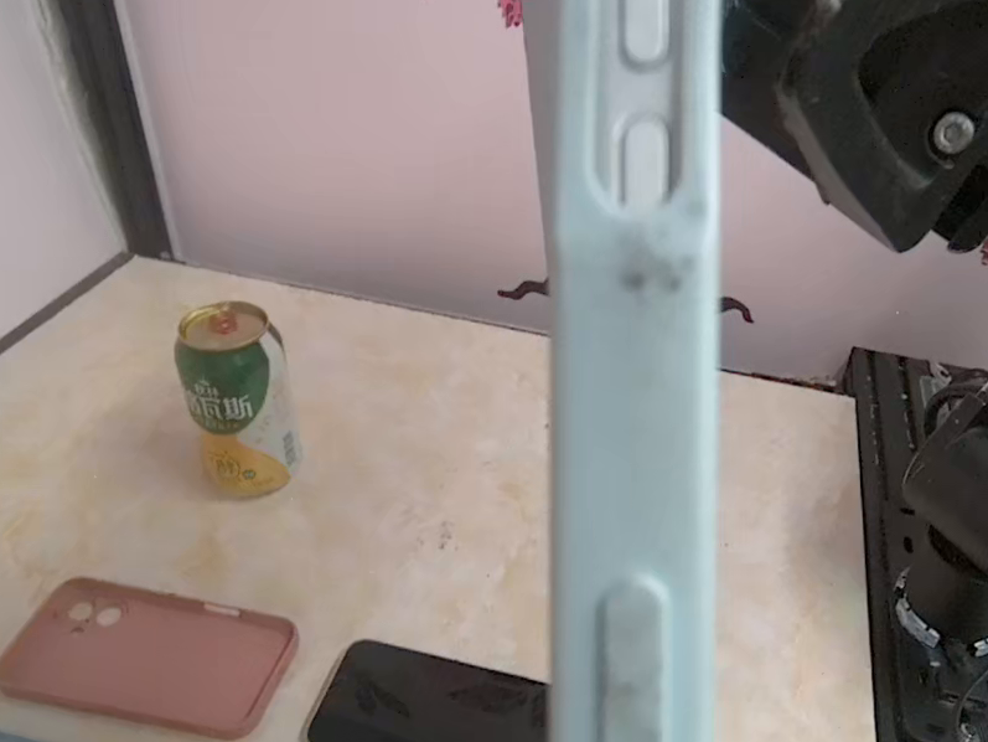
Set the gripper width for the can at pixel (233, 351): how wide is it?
Around 2.5 inches
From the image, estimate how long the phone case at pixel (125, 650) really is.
Around 6.1 inches
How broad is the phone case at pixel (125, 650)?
Around 3.0 inches
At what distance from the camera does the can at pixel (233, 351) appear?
Around 20.5 inches
